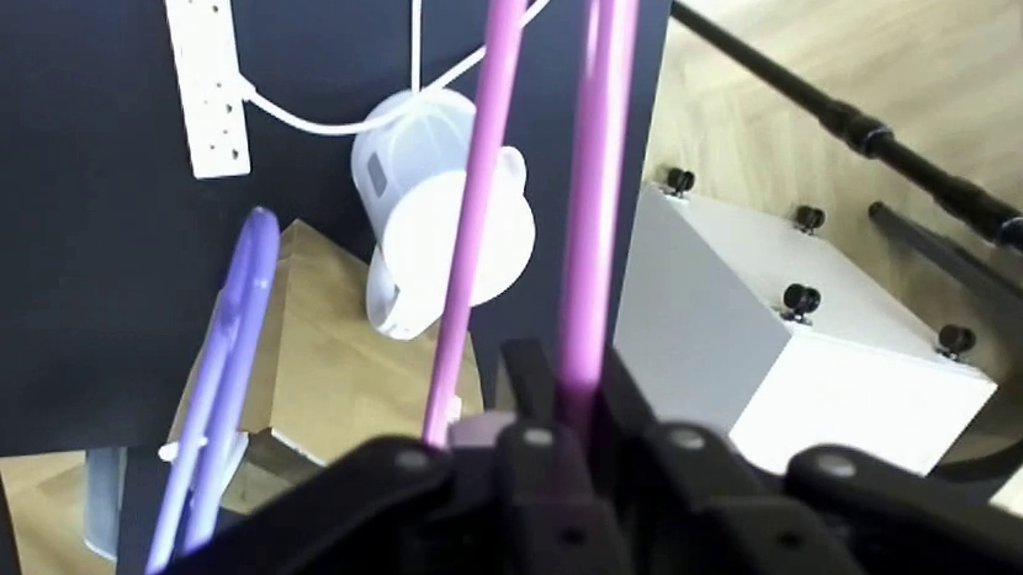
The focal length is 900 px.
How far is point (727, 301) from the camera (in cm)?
144.9
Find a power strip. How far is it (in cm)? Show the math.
Location: (216, 140)
Endpoints: (168, 18), (231, 9)
Size in pixels = sqrt((231 - 168)**2 + (18 - 9)**2) = 64 px
Physical size ~ 5.3 cm
Distance = focal length * physical size / size in pixels = 900 * 5.3 / 64 = 74.5 cm
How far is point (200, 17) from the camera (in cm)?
74.7
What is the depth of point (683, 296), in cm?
156.3
